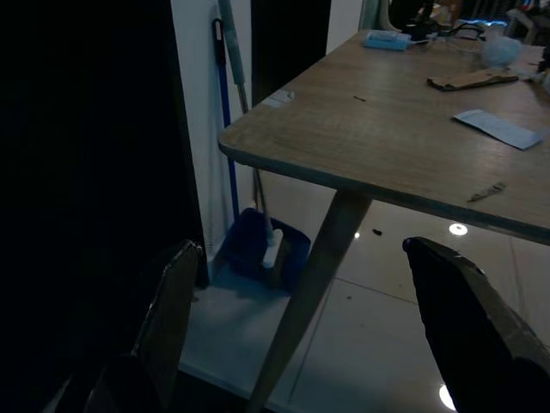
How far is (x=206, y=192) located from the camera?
95.3cm

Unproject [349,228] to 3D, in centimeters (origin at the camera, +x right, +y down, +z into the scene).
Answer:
(9.8, 3.2, 48.9)

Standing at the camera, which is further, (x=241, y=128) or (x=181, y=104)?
(x=181, y=104)

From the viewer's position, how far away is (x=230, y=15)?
2.729ft

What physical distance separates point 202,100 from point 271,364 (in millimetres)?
611

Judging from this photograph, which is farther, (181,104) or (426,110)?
(181,104)

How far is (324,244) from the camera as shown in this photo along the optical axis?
512mm

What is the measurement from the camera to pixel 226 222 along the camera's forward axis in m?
1.116

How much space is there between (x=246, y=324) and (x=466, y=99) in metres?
0.791

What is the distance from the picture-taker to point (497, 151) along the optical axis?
40.0 cm

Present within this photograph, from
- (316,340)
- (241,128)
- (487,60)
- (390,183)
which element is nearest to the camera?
(390,183)

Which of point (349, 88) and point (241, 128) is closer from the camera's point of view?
point (241, 128)

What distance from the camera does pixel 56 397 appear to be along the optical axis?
2.718 feet

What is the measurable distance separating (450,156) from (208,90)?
2.120 ft

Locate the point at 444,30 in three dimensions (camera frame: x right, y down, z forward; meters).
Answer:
(0.414, -0.439, 0.872)

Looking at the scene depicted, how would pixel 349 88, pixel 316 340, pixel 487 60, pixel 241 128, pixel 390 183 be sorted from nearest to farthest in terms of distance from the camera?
pixel 390 183 → pixel 241 128 → pixel 349 88 → pixel 487 60 → pixel 316 340

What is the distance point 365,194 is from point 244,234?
0.874m

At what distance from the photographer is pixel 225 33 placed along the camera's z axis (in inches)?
33.26

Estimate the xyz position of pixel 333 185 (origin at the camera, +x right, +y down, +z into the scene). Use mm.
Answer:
(54, -20, 352)

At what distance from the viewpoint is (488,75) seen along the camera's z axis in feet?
1.992

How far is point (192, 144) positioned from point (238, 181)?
11.08 inches

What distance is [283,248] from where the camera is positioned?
119.1cm

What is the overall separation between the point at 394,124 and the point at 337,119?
73 millimetres
